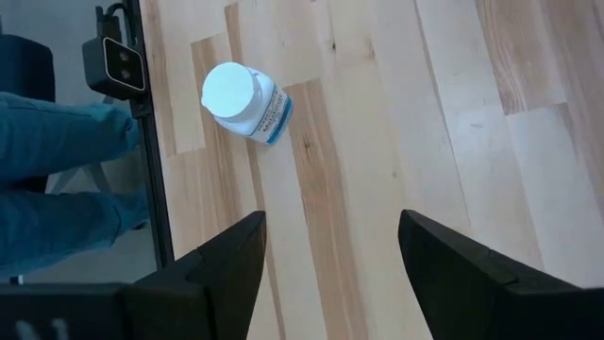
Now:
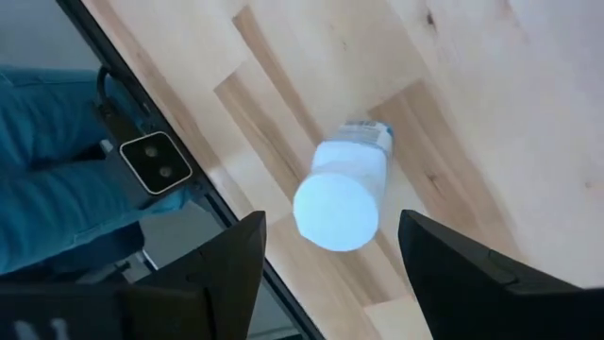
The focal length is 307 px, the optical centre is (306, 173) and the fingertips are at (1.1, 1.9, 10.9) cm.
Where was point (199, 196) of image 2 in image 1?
[137, 116]
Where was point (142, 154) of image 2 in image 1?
[117, 54]
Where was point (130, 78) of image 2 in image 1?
[136, 17]
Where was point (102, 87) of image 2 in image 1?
[113, 9]
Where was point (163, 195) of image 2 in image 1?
[116, 87]
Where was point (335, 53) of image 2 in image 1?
[276, 47]
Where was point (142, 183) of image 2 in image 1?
[105, 67]
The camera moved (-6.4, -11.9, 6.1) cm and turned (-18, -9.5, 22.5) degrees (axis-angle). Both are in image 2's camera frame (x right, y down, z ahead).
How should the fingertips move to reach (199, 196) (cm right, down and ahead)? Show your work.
Same point in image 1: (137, 116)
Lens distortion: small
With the camera's turn undone = (137, 116) rotated by (18, 9.5, -22.5) degrees = (161, 81)
Parallax in y = 81 − 196 = -115 px
Pixels from centre = 81 − 173 = -92 px
Depth = (focal length × move down − pixels from centre × move ahead) ÷ parallax = (307 × (-11.9) − (-92) × 6.1) ÷ (-115) = (-3653.3 − (-561.2)) ÷ (-115) = -3092.1 ÷ (-115) = 26.9 cm
Right of the camera = (x − centre x) × depth ÷ focal length = (199 − 306) × 26.9 ÷ 307 = -9.4 cm
Down from the camera = (y − centre y) × depth ÷ focal length = (196 − 173) × 26.9 ÷ 307 = 2.0 cm
From the fingertips = (right, down, depth) − fingertips = (-9.4, 2.0, 26.9) − (1.1, 1.9, 10.9) = (-10.5, 0.1, 16.0) cm
Between the fingers? no
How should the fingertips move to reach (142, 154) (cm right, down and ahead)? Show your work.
Same point in image 1: (117, 54)
Lens distortion: small
With the camera's turn undone = (117, 54) rotated by (18, 9.5, -22.5) degrees = (110, 28)
Parallax in y = 28 − 154 = -126 px
Pixels from centre = 28 − 173 = -145 px
Depth = (focal length × move down − pixels from centre × move ahead) ÷ parallax = (307 × (-11.9) − (-145) × 6.1) ÷ (-126) = (-3653.3 − (-884.5)) ÷ (-126) = -2768.8 ÷ (-126) = 22.0 cm
Right of the camera = (x − centre x) × depth ÷ focal length = (142 − 306) × 22.0 ÷ 307 = -11.8 cm
Down from the camera = (y − centre y) × depth ÷ focal length = (154 − 173) × 22.0 ÷ 307 = -1.4 cm
From the fingertips = (right, down, depth) − fingertips = (-11.8, -1.4, 22.0) − (1.1, 1.9, 10.9) = (-12.9, -3.3, 11.1) cm
Between the fingers? no
